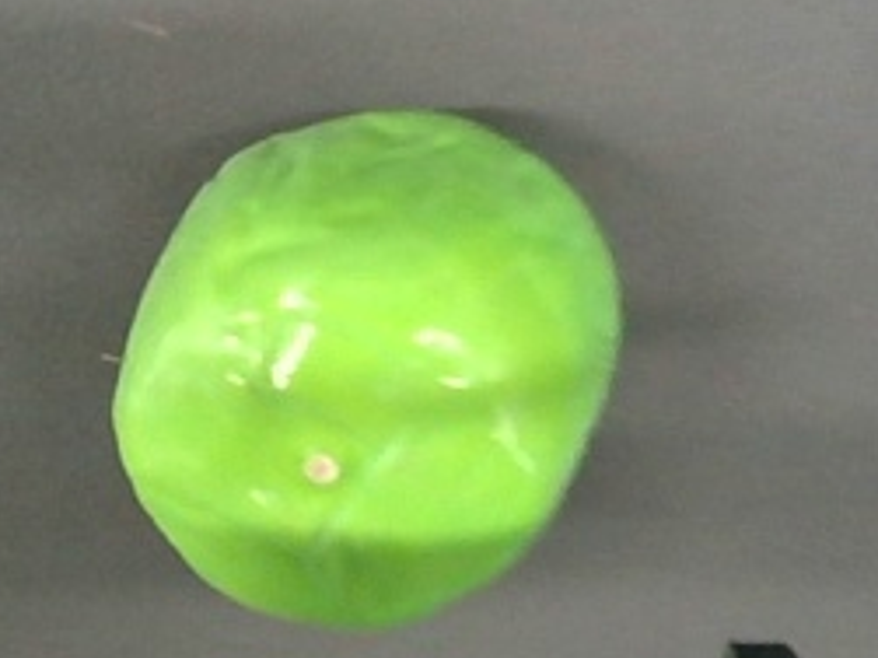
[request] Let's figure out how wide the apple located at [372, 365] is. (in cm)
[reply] I'd put it at 6.6 cm.
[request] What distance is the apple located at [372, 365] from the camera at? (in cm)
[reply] I'd say 16.9 cm.
